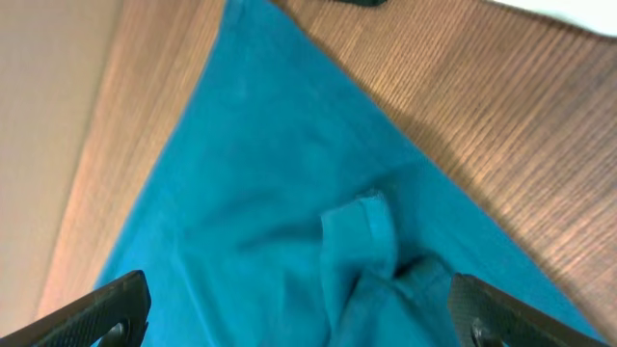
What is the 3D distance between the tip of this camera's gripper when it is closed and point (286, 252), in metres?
0.116

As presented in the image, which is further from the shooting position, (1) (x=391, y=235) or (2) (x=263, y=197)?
(2) (x=263, y=197)

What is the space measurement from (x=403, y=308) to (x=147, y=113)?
0.937 ft

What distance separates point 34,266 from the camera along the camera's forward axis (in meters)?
0.434

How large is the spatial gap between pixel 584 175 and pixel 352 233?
9.8 cm

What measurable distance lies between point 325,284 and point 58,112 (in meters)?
0.362

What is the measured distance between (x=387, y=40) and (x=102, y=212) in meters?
0.356

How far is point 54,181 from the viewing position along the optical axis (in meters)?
0.390

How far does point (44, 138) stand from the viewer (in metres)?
0.352

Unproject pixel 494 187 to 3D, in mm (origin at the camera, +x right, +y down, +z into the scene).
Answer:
(87, 7, 143)

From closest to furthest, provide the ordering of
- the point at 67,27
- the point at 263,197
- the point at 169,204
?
the point at 263,197, the point at 169,204, the point at 67,27

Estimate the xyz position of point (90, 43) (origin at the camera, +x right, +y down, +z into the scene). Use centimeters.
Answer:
(-22.9, -13.7, 32.9)

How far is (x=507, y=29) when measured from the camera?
0.461ft

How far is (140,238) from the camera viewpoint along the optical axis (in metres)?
0.310

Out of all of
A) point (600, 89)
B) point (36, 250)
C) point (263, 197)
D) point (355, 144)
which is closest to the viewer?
point (600, 89)

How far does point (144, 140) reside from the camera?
0.310 metres

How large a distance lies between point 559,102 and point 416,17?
0.078 meters

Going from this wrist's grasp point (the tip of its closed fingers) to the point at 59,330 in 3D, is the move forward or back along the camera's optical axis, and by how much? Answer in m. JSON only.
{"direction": "back", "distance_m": 0.035}

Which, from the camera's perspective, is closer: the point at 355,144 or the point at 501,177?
the point at 501,177

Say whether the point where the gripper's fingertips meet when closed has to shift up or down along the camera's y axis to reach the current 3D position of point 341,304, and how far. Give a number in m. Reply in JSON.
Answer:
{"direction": "down", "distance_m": 0.035}

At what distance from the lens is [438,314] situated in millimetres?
145

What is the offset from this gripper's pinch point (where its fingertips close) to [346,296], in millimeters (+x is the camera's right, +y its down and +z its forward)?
(22, 31, 70)

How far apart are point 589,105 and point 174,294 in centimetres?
30.9

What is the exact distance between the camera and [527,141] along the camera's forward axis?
136mm

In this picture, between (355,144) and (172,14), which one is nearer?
(355,144)

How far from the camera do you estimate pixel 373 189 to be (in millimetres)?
175

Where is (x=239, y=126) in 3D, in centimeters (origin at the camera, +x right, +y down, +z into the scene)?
(-4.9, -3.4, 23.4)
